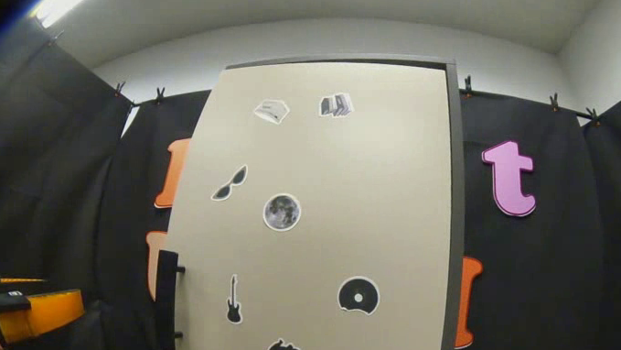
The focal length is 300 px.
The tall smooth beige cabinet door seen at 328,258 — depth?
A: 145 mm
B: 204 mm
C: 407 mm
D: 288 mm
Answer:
D
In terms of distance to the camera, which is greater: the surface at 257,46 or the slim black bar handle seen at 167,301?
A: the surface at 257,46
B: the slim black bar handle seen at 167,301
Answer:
A
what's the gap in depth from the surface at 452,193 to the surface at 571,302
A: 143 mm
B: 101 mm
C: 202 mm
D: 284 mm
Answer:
D
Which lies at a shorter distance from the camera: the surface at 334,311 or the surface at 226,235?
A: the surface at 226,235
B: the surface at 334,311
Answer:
B
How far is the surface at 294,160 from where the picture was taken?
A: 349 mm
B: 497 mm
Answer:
A
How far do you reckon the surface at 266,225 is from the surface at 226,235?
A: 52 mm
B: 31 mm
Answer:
A
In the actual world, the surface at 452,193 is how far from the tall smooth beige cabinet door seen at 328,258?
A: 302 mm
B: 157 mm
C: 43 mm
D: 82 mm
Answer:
B
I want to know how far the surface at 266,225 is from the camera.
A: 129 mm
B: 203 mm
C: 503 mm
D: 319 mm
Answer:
D
